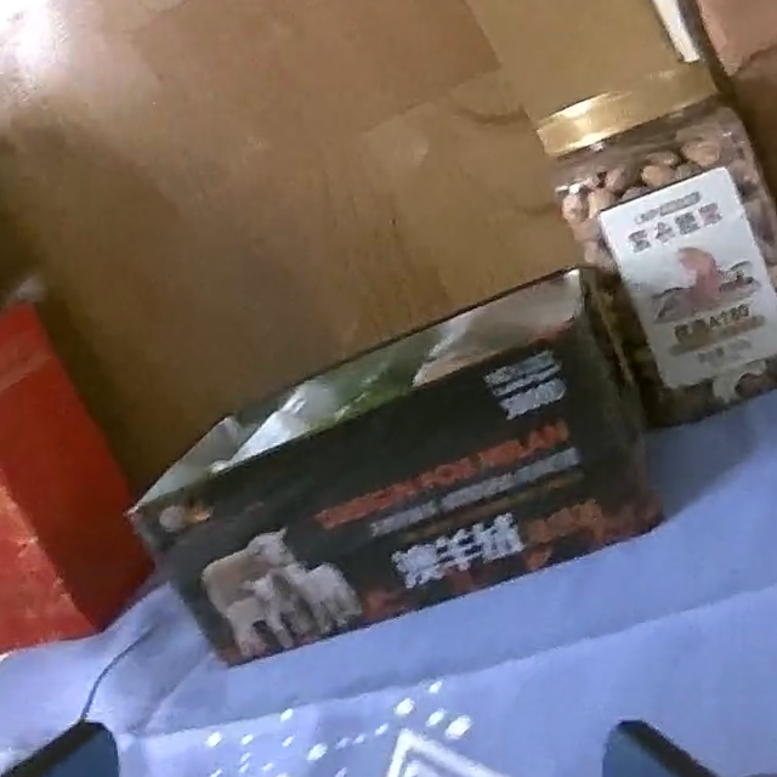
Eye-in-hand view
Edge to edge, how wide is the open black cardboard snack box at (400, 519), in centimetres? roughly 20.3 centimeters
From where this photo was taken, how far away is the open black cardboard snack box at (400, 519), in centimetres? roughly 33.8 centimeters
